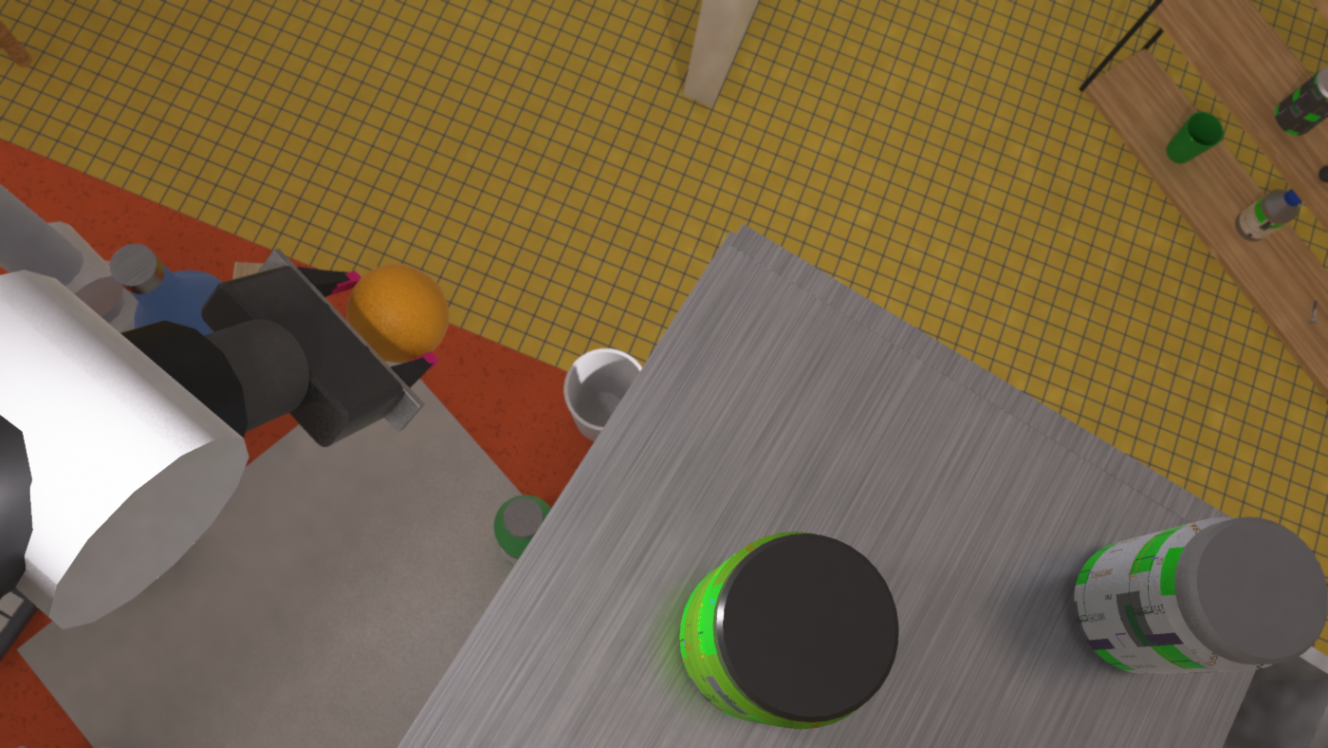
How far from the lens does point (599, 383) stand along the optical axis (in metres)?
1.073

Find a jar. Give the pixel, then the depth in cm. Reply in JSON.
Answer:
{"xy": [790, 632], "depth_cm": 42.7}

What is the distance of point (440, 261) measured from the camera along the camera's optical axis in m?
2.054

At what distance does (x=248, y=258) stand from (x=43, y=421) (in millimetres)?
690

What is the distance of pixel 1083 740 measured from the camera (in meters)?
0.539

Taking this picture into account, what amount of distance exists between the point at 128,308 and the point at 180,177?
111.1 cm

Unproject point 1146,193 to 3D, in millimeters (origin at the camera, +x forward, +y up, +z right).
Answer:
(2210, 341, 910)

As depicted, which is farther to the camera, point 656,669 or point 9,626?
point 9,626

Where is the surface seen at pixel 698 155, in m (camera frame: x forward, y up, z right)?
(2.150, 0.401, 0.064)

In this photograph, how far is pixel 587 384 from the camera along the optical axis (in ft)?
3.491

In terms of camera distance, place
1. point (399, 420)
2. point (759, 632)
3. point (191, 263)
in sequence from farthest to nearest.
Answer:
point (191, 263), point (399, 420), point (759, 632)

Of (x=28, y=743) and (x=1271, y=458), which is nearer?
(x=28, y=743)

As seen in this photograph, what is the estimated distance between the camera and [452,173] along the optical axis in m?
2.099

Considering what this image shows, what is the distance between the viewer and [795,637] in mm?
427

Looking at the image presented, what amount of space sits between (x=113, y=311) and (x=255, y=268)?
12.6 centimetres

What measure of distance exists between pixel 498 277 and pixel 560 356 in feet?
0.589

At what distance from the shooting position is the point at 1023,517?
0.564 metres

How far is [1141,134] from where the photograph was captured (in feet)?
7.291
